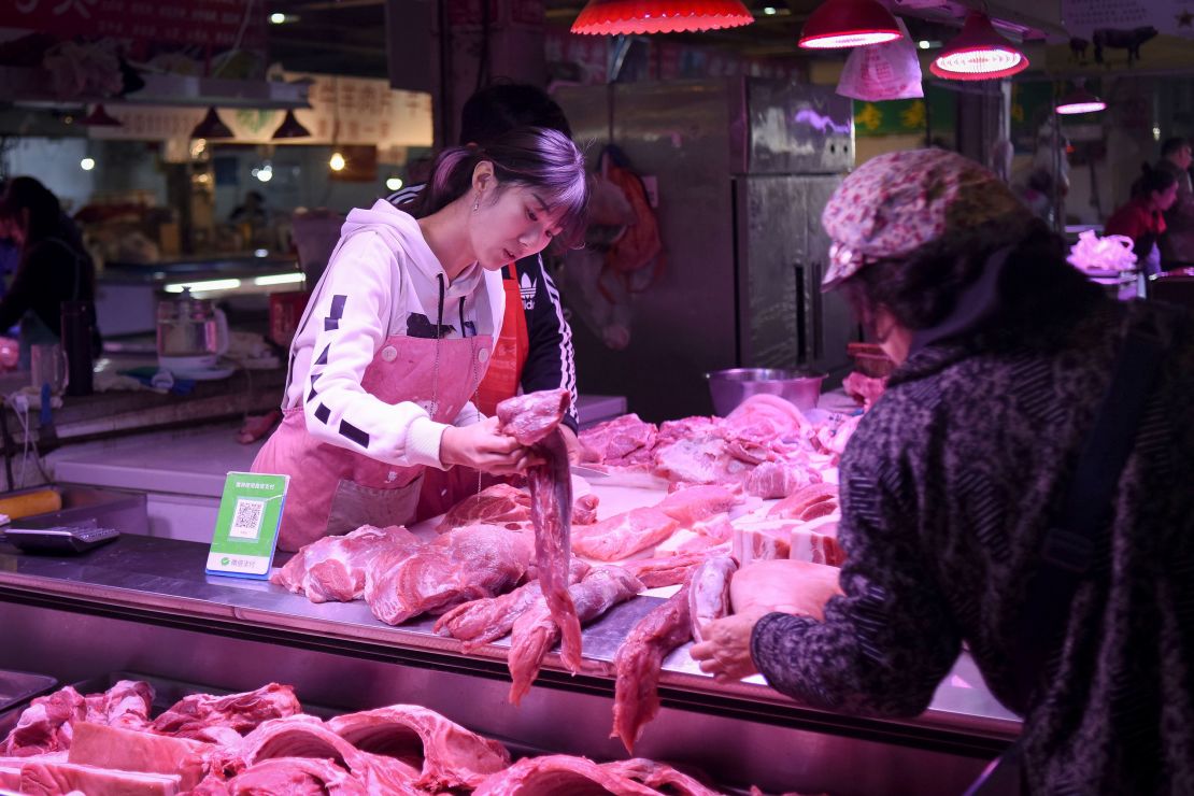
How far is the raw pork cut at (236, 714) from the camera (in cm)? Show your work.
Endpoints: (151, 724), (300, 703)
Physical size: about 32.3 cm
Size in the image = sqrt((300 - 151)^2 + (724 - 703)^2) = 150 px
Focal length: about 1240 px
Depth = focal length * physical size / size in the image = 1240 * 32.3 / 150 = 267.0 cm
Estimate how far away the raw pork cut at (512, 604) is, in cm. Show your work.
Endpoints: (433, 629), (592, 566)
Physical size: about 34.0 cm
Size in the image = sqrt((592 - 433)^2 + (629 - 566)^2) = 171 px
Depth = focal length * physical size / size in the image = 1240 * 34.0 / 171 = 246.5 cm
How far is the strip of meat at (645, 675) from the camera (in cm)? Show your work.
Endpoints: (688, 580), (613, 738)
Physical size: about 31.3 cm
Size in the image = sqrt((688 - 613)^2 + (738 - 580)^2) = 175 px
Depth = focal length * physical size / size in the image = 1240 * 31.3 / 175 = 221.8 cm
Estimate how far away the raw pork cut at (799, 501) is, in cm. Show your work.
Endpoints: (766, 516), (837, 493)
Physical size: about 19.1 cm
Size in the image = sqrt((837 - 766)^2 + (516 - 493)^2) = 75 px
Depth = focal length * physical size / size in the image = 1240 * 19.1 / 75 = 315.8 cm
